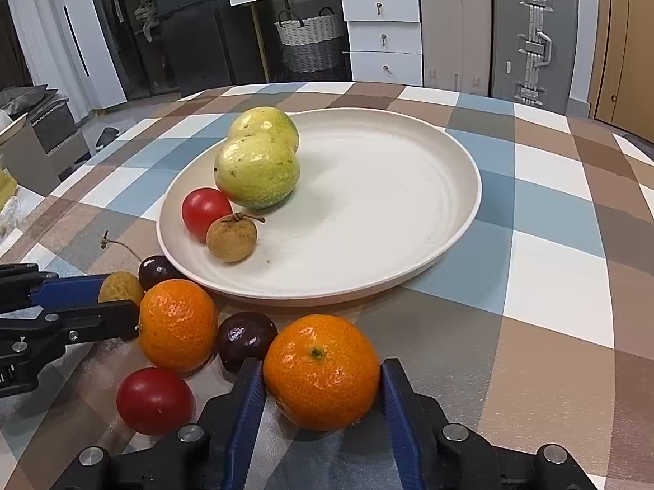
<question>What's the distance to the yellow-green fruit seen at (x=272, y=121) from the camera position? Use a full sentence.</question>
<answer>The camera is separated from the yellow-green fruit seen at (x=272, y=121) by 26.2 cm.</answer>
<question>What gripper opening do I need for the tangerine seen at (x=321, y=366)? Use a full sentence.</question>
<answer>The width of the tangerine seen at (x=321, y=366) is 4.3 cm.</answer>
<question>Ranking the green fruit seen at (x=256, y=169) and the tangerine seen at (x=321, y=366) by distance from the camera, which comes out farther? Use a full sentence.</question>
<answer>Of the green fruit seen at (x=256, y=169) and the tangerine seen at (x=321, y=366), the camera is farther from the green fruit.</answer>
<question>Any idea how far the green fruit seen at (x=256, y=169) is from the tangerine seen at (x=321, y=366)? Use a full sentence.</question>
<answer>The real-world distance between the green fruit seen at (x=256, y=169) and the tangerine seen at (x=321, y=366) is approximately 15.3 cm.</answer>
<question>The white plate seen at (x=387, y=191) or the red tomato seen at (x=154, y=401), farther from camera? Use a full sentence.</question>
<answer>In terms of distance to the camera, between the white plate seen at (x=387, y=191) and the red tomato seen at (x=154, y=401) the larger belongs to the white plate.</answer>
